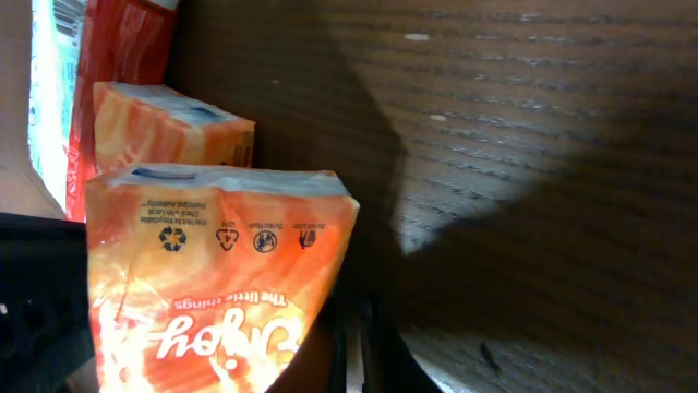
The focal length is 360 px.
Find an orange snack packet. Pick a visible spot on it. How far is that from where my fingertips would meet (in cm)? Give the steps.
Where the fingertips would meet: at (345, 324), depth ≈ 9.5 cm
Orange snack packet: at (219, 239), depth ≈ 7.0 cm
Forward = object depth - fingertip depth = 7.0 - 9.5 = -2.5 cm
Right of the fingertips ≈ -2.5 cm
Down from the fingertips ≈ -2.6 cm
Distance = √(forward² + right² + down²) = √((-2.5)² + (-2.5)² + (-2.6)²) = 4.4 cm
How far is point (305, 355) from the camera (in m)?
0.063
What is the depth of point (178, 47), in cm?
12.8
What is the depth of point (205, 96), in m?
0.124
